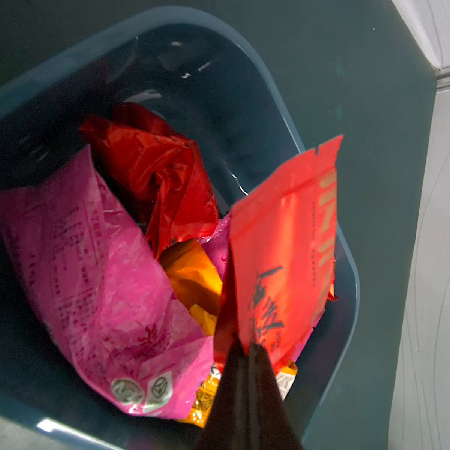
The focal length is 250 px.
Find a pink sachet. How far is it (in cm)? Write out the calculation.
Position in the image: (129, 336)
Edge pixels: (33, 186), (183, 417)
Size in pixels = √((183 − 33)² + (417 − 186)²) = 275 px
True size ≈ 11.6 cm
Distance = focal length × true size ÷ size in pixels = 250 × 11.6 ÷ 275 = 10.5 cm
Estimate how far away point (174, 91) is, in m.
0.147
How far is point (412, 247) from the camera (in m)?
0.457
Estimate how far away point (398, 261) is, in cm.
41.9
